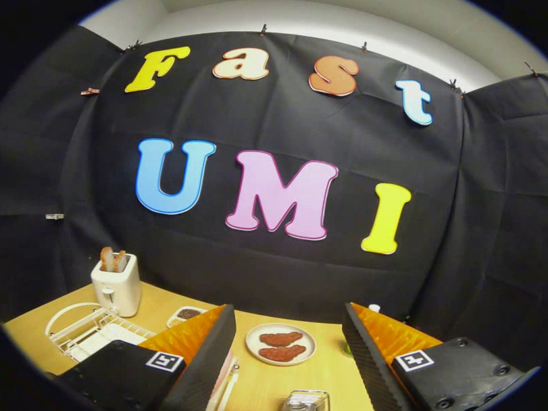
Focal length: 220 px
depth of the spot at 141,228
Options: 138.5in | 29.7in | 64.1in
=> 29.7in
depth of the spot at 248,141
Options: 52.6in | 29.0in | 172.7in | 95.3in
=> 29.0in
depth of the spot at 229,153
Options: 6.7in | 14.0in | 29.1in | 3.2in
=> 29.1in
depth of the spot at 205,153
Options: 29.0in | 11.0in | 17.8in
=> 29.0in
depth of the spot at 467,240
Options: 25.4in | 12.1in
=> 25.4in
